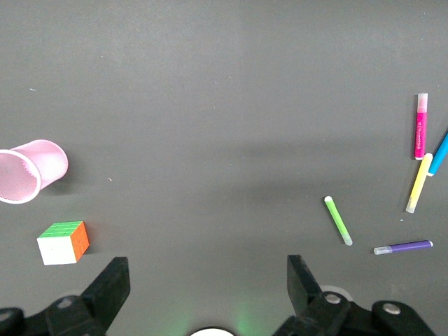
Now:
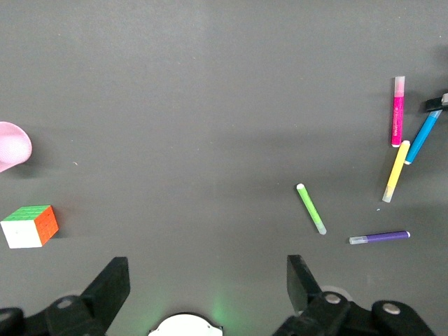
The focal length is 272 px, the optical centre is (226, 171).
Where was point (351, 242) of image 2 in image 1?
[376, 252]
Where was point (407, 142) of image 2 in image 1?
[430, 155]
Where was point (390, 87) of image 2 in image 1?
[413, 103]
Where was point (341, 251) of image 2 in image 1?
[366, 262]
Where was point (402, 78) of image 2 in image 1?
[425, 95]
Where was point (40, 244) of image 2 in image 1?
[74, 260]
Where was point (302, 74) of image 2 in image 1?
[332, 92]
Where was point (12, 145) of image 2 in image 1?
[50, 162]
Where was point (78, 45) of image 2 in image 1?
[119, 65]
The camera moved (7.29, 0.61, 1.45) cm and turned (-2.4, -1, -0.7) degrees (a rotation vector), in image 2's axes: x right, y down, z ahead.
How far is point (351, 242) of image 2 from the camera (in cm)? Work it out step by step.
Same point in image 1: (376, 252)
Lens distortion: small
With the camera's turn undone = (376, 252) rotated by (2.4, 1, 0.7) degrees = (380, 242)
Parallax in x = 380 - 351 = 29 px
Pixels from centre = 380 - 226 = 154 px
Depth = (focal length * move right - pixels from centre * move ahead) / parallax = (272 * 7.29 - 154 * 1.45) / 29 = (1982.88 - 223.3) / 29 = 1759.58 / 29 = 60.7 cm
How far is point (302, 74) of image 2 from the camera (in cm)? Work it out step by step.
Same point in image 1: (332, 92)
Lens distortion: small
With the camera's turn undone = (332, 92) rotated by (2.4, 1, 0.7) degrees = (340, 80)
Parallax in x = 340 - 302 = 38 px
Pixels from centre = 340 - 226 = 114 px
Depth = (focal length * move right - pixels from centre * move ahead) / parallax = (272 * 7.29 - 114 * 1.45) / 38 = (1982.88 - 165.3) / 38 = 1817.58 / 38 = 47.8 cm
